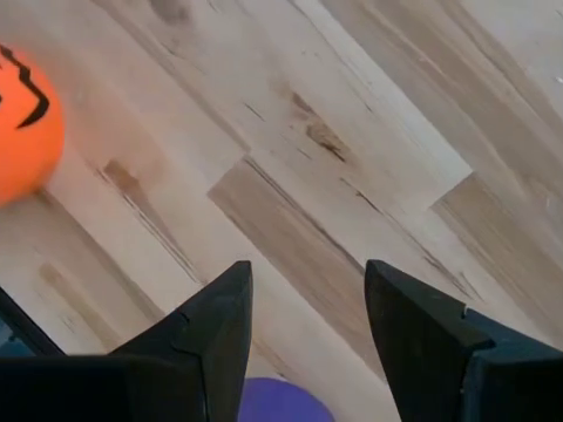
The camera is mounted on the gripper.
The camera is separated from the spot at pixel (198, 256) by 10.4 in.
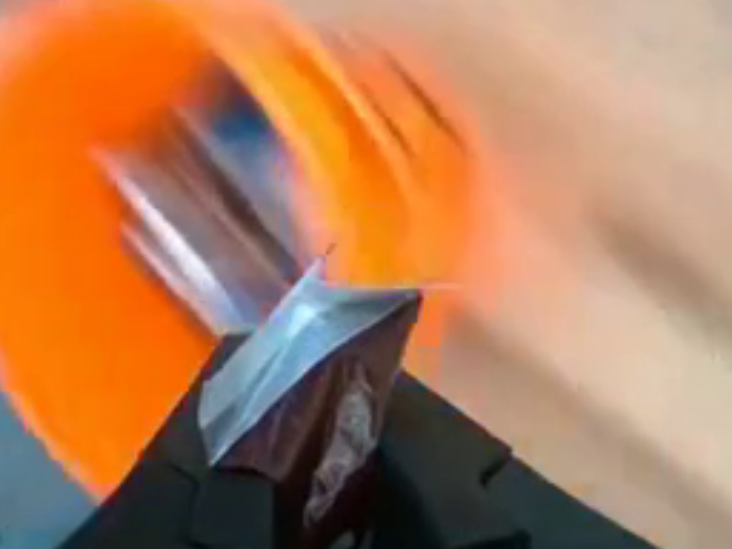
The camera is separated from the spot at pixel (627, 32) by 11.1 in.
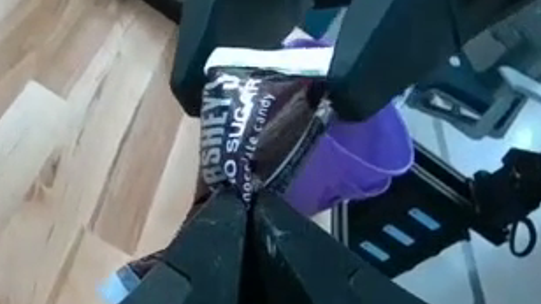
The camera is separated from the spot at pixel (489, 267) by 111.5 in.
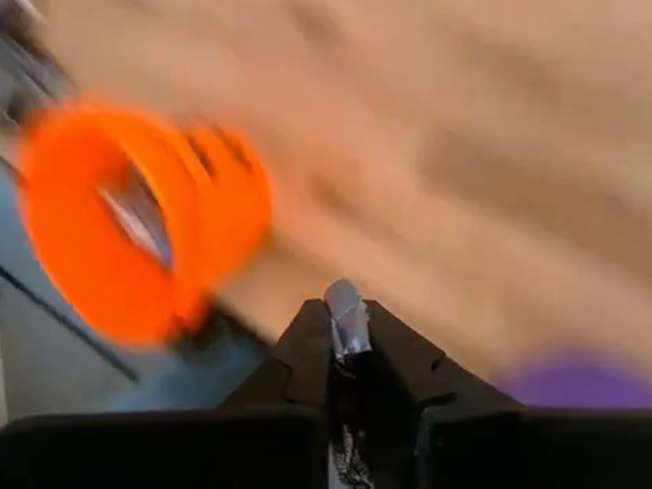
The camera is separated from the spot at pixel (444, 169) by 10.7 in.
